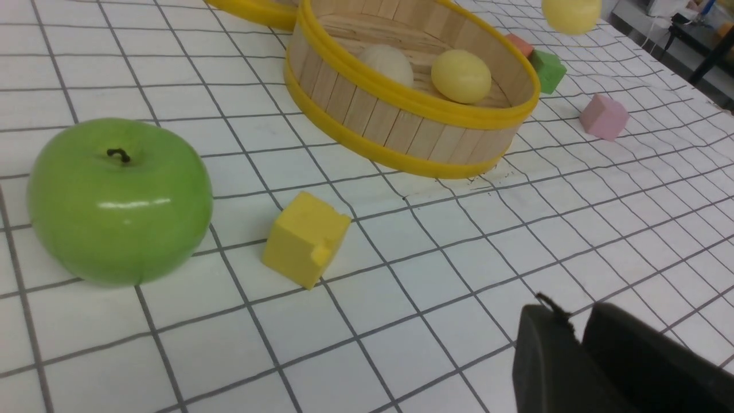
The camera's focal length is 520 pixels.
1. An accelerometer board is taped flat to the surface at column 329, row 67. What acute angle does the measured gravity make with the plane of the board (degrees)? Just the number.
1
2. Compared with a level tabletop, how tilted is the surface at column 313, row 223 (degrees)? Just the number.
1
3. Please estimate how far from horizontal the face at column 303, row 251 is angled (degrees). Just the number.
86
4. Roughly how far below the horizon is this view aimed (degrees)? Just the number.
40
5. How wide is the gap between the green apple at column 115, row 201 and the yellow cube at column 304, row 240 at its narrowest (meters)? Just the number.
0.036
